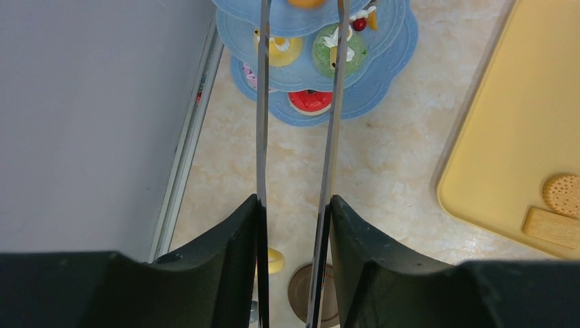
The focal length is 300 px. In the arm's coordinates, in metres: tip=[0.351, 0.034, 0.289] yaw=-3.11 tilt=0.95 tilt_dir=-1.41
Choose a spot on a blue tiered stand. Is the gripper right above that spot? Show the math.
Blue tiered stand: pixel (295, 22)
Going straight down, the gripper lands at: (329, 190)
Gap right in the image ~ -0.011 m
Gap up in the image ~ 0.127 m
Image right, in the arm's axes = (cos(yaw), sin(yaw)) = (cos(-3.11), sin(-3.11)) = (-1.000, -0.032)
Image up, in the arm's axes = (-sin(yaw), cos(yaw)) = (0.032, -1.000)
Move = gap right * image right + gap up * image up = -0.011 * (-1.000, -0.032) + 0.127 * (0.032, -1.000) = (0.015, -0.127) m
New position = tip + move = (0.351, 0.034) + (0.015, -0.127) = (0.366, -0.093) m
Length of the move = sqrt(0.015**2 + (-0.127)**2) = 0.128 m
Lined up (within 0.02 m)? 0.128 >= 0.02, so no
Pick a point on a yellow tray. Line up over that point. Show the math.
Yellow tray: pixel (518, 138)
Going straight down, the gripper lands at: (329, 190)
Gap right in the image ~ 0.237 m
Gap up in the image ~ 0.066 m
Image right, in the arm's axes = (cos(yaw), sin(yaw)) = (cos(-3.11), sin(-3.11)) = (-1.000, -0.032)
Image up, in the arm's axes = (-sin(yaw), cos(yaw)) = (0.032, -1.000)
Move = gap right * image right + gap up * image up = 0.237 * (-1.000, -0.032) + 0.066 * (0.032, -1.000) = (-0.235, -0.074) m
New position = tip + move = (0.351, 0.034) + (-0.235, -0.074) = (0.116, -0.040) m
Length of the move = sqrt((-0.235)**2 + (-0.074)**2) = 0.246 m
Lined up before moving (within 0.02 m)? 0.246 >= 0.02, so no
